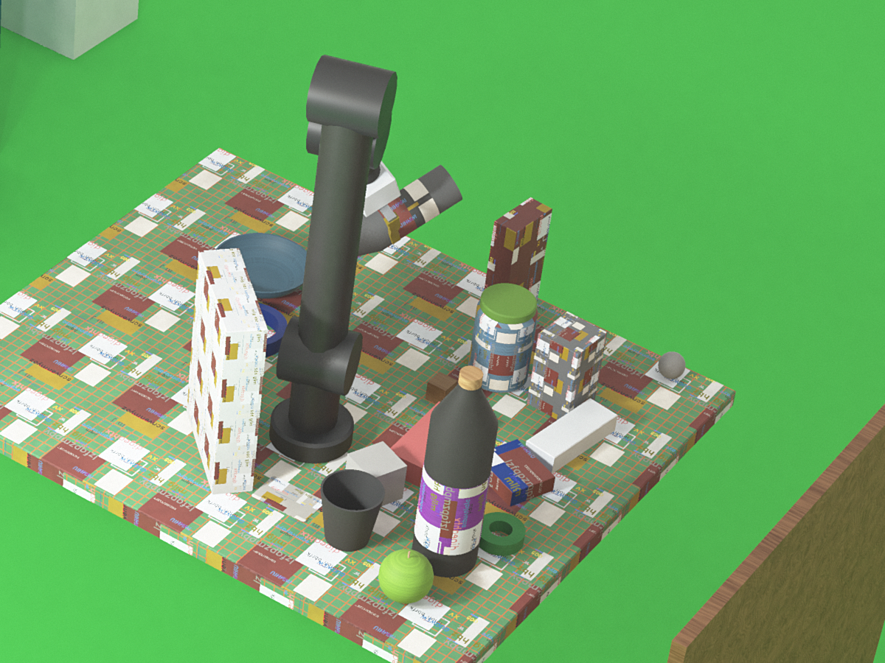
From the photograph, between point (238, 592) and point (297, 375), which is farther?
point (238, 592)

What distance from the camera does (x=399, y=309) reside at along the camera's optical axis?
4.406 meters

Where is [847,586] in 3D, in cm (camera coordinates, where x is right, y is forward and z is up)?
(55.6, 411.7, -35.0)

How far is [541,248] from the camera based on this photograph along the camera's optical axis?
14.326 feet

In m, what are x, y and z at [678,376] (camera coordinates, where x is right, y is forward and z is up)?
(0.342, 4.336, -0.066)

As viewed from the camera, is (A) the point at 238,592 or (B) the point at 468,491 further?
(A) the point at 238,592

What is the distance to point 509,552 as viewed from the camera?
13.126 feet

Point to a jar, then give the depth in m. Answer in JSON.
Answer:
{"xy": [504, 337], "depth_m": 4.208}

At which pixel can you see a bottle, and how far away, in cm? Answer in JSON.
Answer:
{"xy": [411, 209], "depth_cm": 427.9}

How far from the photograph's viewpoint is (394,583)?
3867 mm

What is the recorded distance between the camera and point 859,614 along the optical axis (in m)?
4.253

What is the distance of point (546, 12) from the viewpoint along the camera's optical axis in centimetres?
674.8

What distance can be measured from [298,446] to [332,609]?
0.965 ft

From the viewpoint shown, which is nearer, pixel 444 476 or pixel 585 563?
pixel 444 476

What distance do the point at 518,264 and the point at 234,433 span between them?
1.880 ft

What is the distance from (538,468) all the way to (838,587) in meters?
0.439

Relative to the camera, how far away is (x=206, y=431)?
4043mm

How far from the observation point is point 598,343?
4.200m

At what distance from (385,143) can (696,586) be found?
1.462 metres
